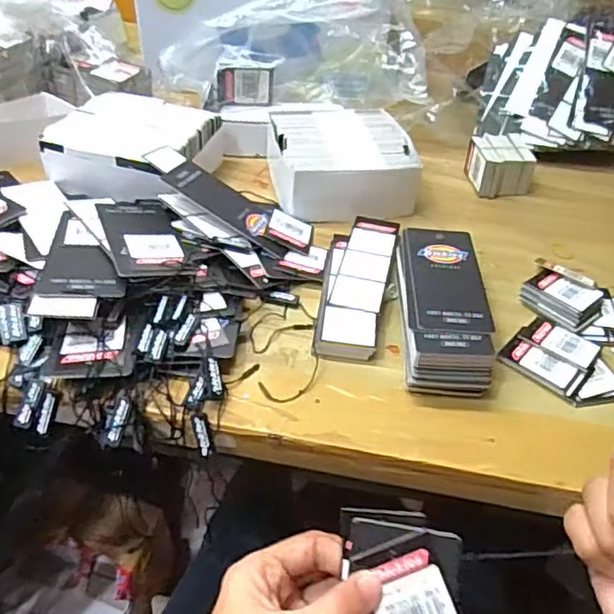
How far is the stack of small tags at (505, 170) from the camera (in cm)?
58.0
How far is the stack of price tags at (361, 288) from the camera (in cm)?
44.0
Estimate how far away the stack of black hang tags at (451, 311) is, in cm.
41.0
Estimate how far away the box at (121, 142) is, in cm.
50.7
